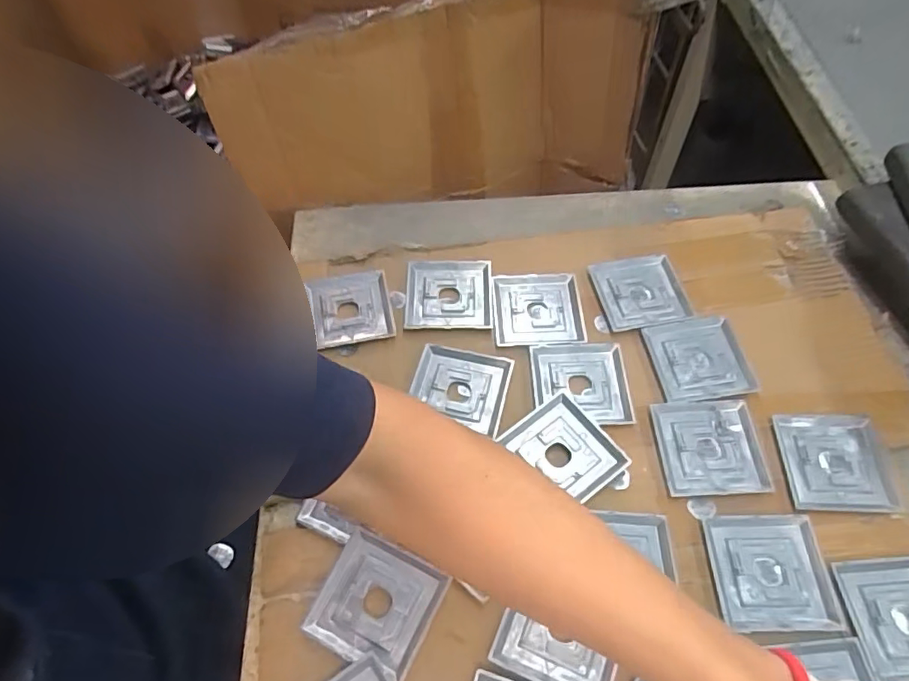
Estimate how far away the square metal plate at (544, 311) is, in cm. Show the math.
Edge pixels: (492, 311), (580, 311)
Actual size ≈ 9.4 cm
Size in pixels = 580 - 492 = 88 px
Focal length ≈ 550 px
Distance = focal length × actual size / size in pixels = 550 × 9.4 / 88 = 58.8 cm
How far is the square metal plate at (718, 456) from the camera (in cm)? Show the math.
Edge pixels: (651, 406), (772, 491)
Actual size ≈ 13.5 cm
Size in pixels = √((772 - 651)² + (491 - 406)²) = 148 px
Distance = focal length × actual size / size in pixels = 550 × 13.5 / 148 = 50.2 cm
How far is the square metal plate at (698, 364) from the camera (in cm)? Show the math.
Edge pixels: (653, 371), (741, 349)
Actual size ≈ 9.0 cm
Size in pixels = √((741 - 653)² + (371 - 349)²) = 91 px
Distance = focal length × actual size / size in pixels = 550 × 9.0 / 91 = 54.4 cm
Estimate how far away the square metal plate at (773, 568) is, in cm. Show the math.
Edge pixels: (701, 523), (845, 628)
Actual size ≈ 14.4 cm
Size in pixels = √((845 - 701)² + (628 - 523)²) = 178 px
Distance = focal length × actual size / size in pixels = 550 × 14.4 / 178 = 44.5 cm
